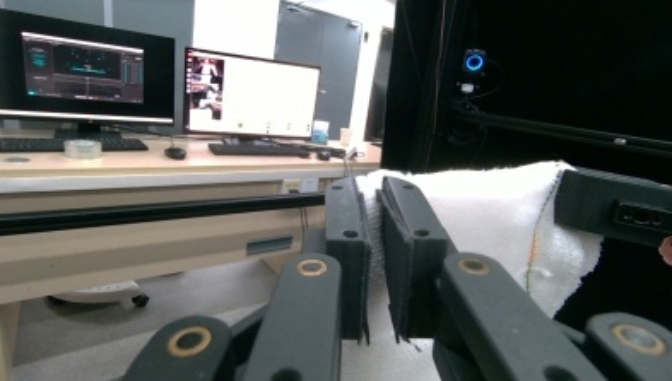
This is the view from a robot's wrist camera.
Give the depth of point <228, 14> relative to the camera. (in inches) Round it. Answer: Approximately 139 inches.
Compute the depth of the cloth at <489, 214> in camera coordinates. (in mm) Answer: Approximately 152 millimetres.
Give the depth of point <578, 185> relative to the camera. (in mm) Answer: Approximately 154 millimetres.
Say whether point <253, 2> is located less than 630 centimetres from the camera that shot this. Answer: Yes.
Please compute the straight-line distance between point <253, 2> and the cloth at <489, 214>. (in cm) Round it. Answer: Approximately 406 centimetres.
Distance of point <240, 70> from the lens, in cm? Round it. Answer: Approximately 160 centimetres.
